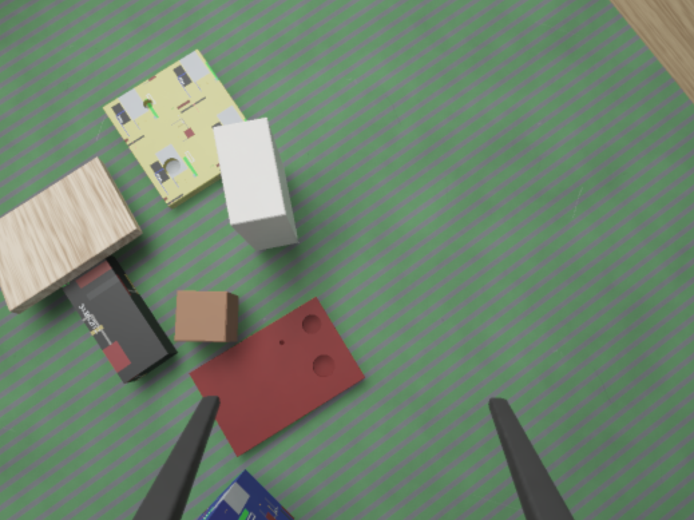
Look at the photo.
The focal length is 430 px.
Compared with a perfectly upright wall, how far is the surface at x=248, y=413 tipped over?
approx. 90°
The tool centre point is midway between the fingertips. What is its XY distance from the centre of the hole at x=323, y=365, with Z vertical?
approx. 1.9 centimetres
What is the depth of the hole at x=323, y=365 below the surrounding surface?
approx. 0.5 centimetres
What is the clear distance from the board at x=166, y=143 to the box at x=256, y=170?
approx. 0.8 centimetres
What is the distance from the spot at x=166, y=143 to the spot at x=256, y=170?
approx. 13.5 centimetres
